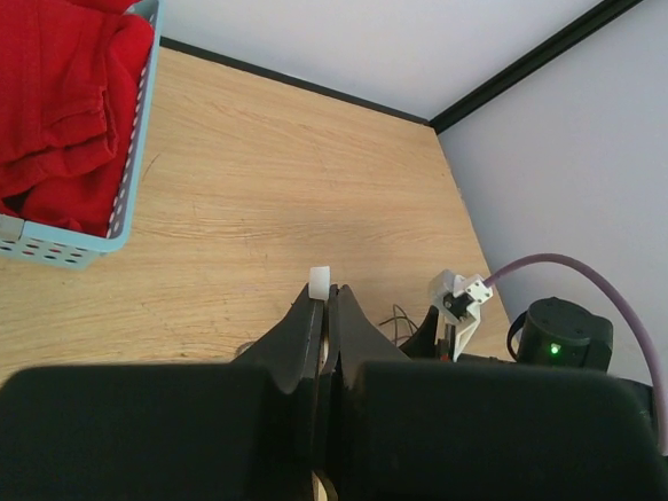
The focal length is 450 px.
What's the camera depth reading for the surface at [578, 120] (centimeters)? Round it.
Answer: 81 cm
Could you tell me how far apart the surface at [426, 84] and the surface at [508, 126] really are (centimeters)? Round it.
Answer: 19 cm
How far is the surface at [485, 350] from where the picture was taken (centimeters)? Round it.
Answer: 74 cm
